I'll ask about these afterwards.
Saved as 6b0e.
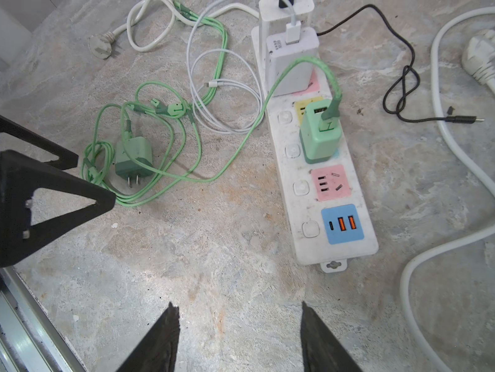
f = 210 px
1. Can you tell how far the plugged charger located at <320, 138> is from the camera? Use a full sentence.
The z-distance from the camera to the plugged charger located at <320, 138> is 19 centimeters.
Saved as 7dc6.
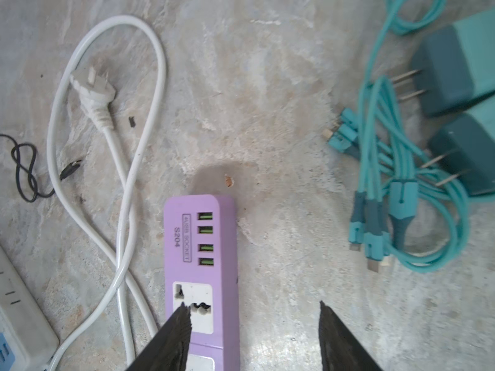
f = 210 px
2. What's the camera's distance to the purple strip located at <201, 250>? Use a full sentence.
The distance from the camera to the purple strip located at <201, 250> is 16 centimeters.
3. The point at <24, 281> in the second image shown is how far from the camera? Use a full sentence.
Along the camera's viewing axis, the point at <24, 281> in the second image shown is 26 centimeters out.
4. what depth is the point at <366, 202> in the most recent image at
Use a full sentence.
The estimated depth of the point at <366, 202> in the most recent image from the camera is 12 centimeters.
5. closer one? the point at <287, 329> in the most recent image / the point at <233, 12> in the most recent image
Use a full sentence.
The point at <287, 329> in the most recent image and the point at <233, 12> in the most recent image differ in depth, and the closer of them is the point at <287, 329> in the most recent image.
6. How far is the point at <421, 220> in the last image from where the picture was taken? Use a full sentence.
The estimated depth of the point at <421, 220> in the last image from the camera is 14 centimeters.
